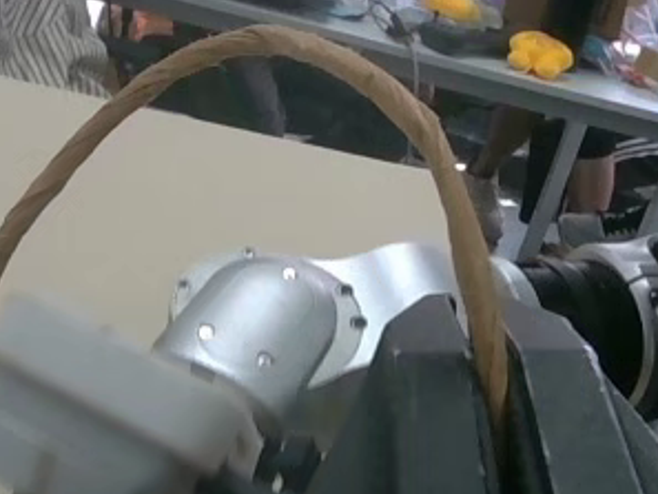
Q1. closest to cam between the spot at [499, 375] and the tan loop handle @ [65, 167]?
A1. the spot at [499, 375]

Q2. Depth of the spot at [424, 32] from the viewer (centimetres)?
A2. 111.2 cm

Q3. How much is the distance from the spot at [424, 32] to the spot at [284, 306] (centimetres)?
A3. 93.1 cm

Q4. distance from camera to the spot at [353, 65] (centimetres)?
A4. 9.4 cm

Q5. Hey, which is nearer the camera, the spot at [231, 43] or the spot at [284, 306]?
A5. the spot at [231, 43]

